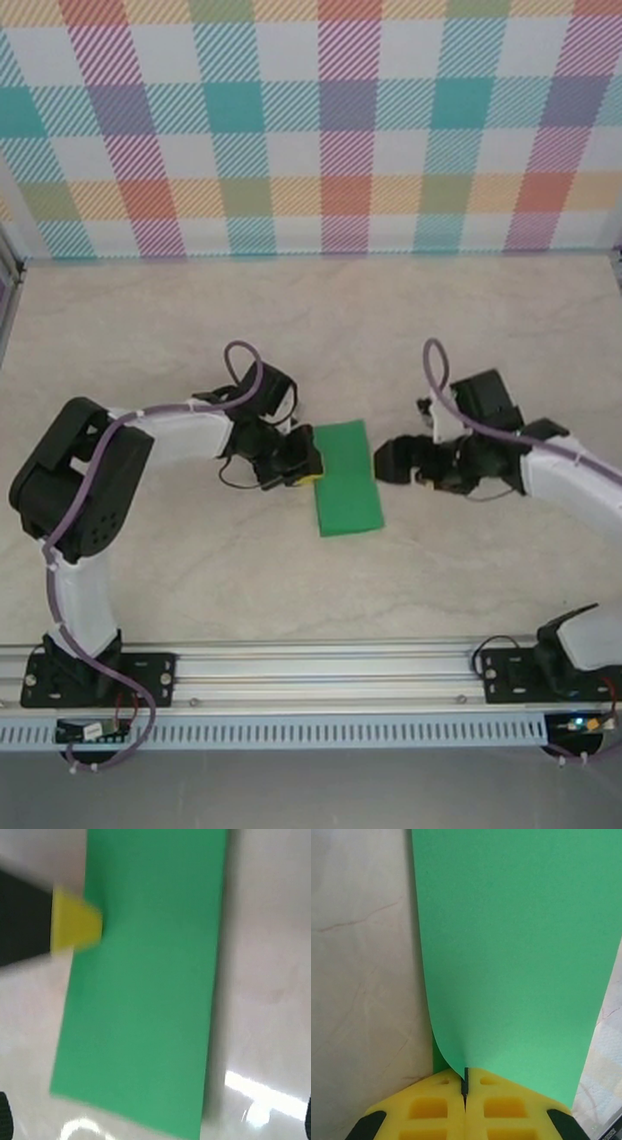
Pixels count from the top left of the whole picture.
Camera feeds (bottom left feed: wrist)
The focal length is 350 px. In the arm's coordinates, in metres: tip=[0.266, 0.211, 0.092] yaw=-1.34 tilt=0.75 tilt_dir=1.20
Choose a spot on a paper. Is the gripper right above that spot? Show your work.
Paper: at (148, 984)
Where the gripper would land: (269, 1043)
Error right in the image ≈ -0.067 m
Error up in the image ≈ 0.024 m
Image right, in the arm's axes = (cos(yaw), sin(yaw)) = (cos(-1.34), sin(-1.34)) = (0.229, -0.973)
Image up, in the arm's axes = (-sin(yaw), cos(yaw)) = (0.973, 0.229)
Move = error right × image right + error up × image up = -0.067 × (0.229, -0.973) + 0.024 × (0.973, 0.229) = (0.008, 0.071) m
Goal = tip + move = (0.266, 0.211) + (0.008, 0.071) = (0.274, 0.282) m
Length of the move = √(0.008² + 0.071²) = 0.071 m
Lined up (within 0.02 m)? 0.071 ≥ 0.02, so no
